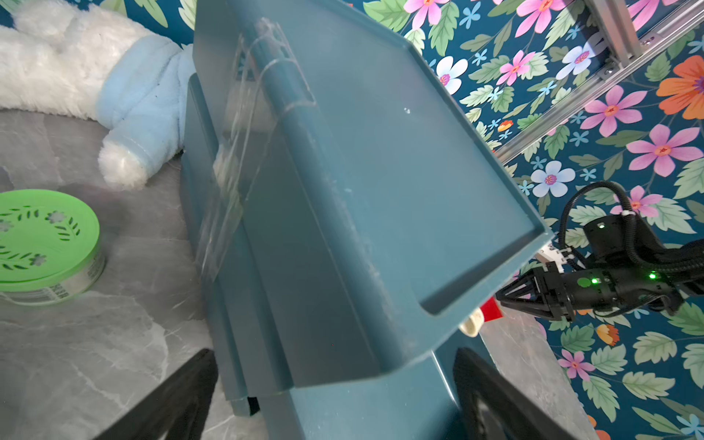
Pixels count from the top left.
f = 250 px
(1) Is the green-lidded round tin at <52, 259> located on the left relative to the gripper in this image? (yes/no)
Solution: Yes
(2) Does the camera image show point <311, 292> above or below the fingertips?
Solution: Point <311, 292> appears above the fingertips in the camera image.
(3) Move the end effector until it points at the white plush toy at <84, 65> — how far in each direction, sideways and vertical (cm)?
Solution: The offset is 23.3 cm to the left and 10.8 cm up.
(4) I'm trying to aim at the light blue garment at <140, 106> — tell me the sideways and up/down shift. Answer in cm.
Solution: Shift it 18.7 cm to the left and 7.6 cm up.
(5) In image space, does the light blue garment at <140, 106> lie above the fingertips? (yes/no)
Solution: Yes.
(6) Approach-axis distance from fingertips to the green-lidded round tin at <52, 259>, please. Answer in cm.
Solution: It's 7.5 cm.
